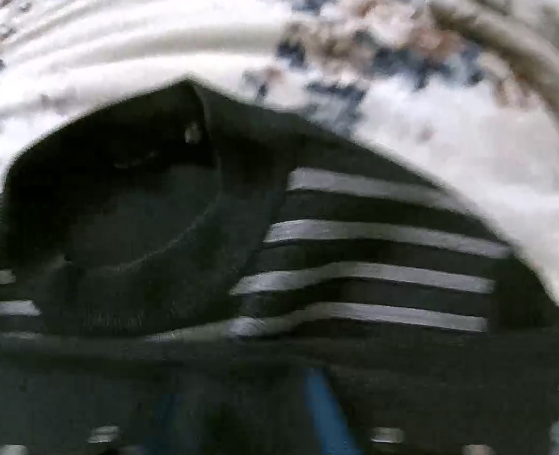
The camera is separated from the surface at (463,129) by 158 mm.
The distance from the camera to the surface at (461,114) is 161 mm.
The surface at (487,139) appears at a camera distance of 157 mm.
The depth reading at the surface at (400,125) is 156 mm.
